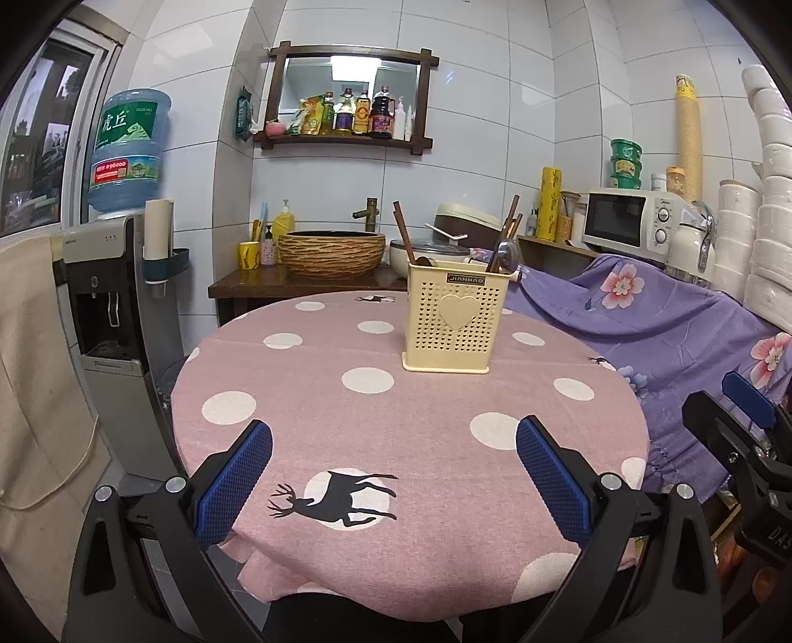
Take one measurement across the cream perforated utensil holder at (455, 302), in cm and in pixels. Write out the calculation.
Real size ~ 13.0 cm
Edges: (409, 314), (499, 321)
Size in the image = sqrt((499 - 409)**2 + (321 - 314)**2) = 90 px
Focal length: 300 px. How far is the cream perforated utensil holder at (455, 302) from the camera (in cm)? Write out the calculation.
Distance = focal length * real size / size in the image = 300 * 13.0 / 90 = 43.3 cm
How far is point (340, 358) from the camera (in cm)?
46.2
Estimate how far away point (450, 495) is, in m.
0.23
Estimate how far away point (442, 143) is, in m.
1.19
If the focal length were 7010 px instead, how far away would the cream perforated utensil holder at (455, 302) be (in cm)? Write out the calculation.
Distance = focal length * real size / size in the image = 7010 * 13.0 / 90 = 1012.6 cm
